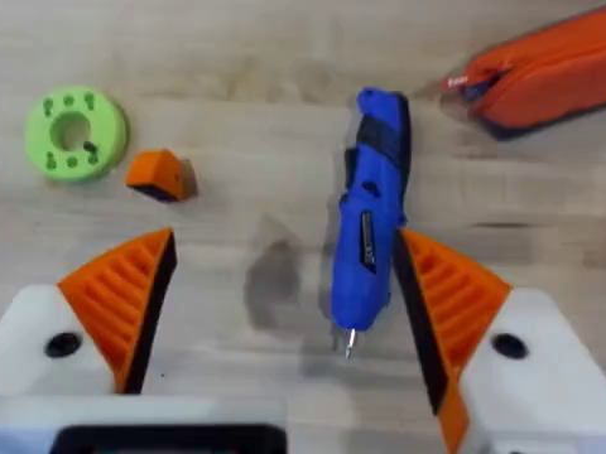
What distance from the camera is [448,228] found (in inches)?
16.07

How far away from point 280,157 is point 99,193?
170 millimetres

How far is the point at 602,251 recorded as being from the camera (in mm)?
405

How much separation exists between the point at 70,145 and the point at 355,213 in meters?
0.270

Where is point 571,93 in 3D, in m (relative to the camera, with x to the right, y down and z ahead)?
(0.200, -0.100, 0.354)

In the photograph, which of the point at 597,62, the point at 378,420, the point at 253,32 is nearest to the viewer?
the point at 597,62

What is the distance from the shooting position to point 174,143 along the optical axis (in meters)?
0.418

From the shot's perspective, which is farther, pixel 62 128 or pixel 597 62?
pixel 62 128

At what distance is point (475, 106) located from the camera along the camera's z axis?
0.384 metres

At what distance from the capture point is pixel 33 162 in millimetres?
417

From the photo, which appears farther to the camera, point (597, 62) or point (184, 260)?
point (184, 260)

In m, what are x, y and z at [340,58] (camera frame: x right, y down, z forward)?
(0.034, -0.155, 0.425)

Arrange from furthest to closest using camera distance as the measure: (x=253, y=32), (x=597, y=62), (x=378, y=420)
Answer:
(x=253, y=32) > (x=378, y=420) > (x=597, y=62)

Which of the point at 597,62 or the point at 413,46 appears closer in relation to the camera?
the point at 597,62

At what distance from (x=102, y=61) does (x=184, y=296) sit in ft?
0.777

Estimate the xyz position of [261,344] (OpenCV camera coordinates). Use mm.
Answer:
(-36, 102, 401)

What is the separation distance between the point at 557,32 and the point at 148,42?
1.133ft

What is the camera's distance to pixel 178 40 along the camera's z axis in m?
0.429

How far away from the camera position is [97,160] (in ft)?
1.315

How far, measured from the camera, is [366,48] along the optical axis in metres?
0.426

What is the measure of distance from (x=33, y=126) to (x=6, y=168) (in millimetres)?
52

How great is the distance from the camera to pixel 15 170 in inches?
16.40

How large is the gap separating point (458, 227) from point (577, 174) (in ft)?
0.370
